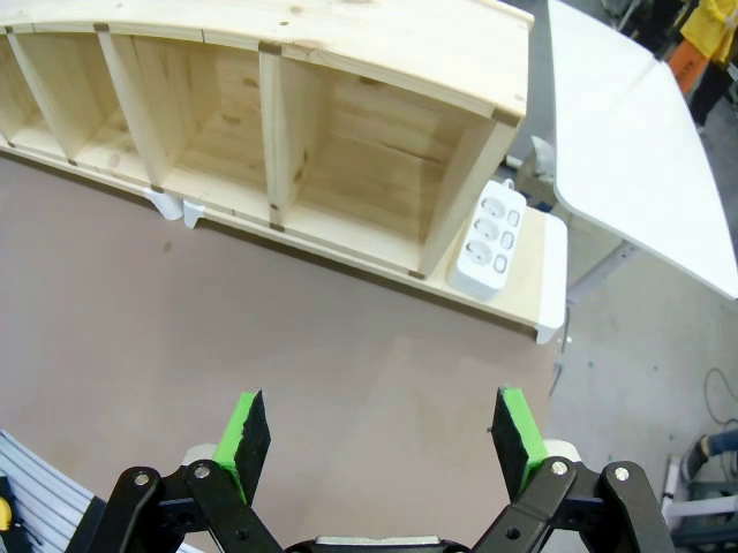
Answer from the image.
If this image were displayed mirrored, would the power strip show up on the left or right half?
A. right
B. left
B
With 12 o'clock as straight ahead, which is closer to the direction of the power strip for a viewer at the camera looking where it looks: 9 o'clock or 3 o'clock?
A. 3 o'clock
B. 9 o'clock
A
